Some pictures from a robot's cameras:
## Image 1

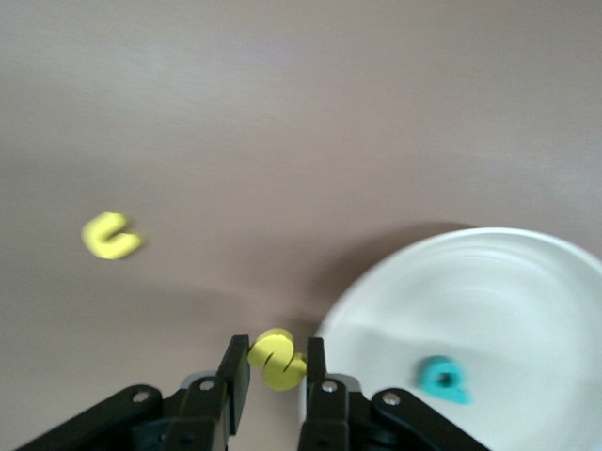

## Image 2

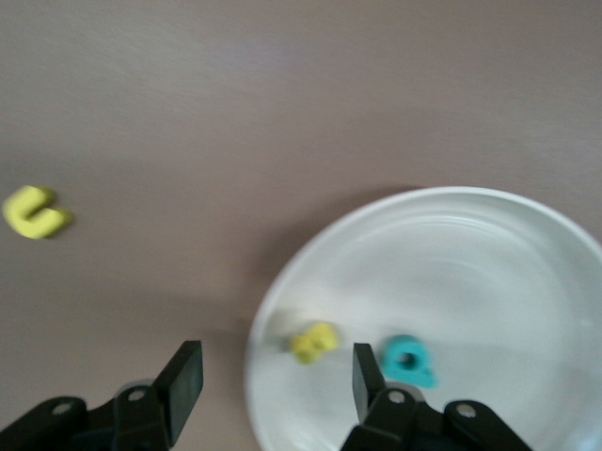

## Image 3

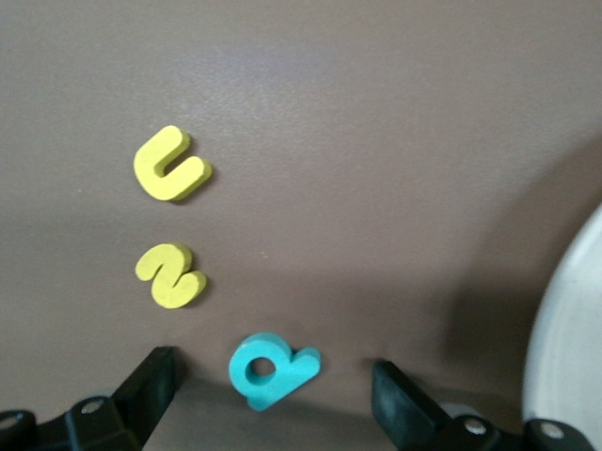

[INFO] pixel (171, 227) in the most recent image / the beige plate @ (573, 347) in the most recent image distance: 14.9 cm.
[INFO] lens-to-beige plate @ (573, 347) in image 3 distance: 11.9 cm.
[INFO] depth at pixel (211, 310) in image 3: 14.3 cm.
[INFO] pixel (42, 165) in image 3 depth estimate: 14.9 cm.
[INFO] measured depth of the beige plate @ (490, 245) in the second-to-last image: 19.0 cm.
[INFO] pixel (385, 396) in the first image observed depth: 11.0 cm.
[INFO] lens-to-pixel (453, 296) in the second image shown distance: 19.8 cm.
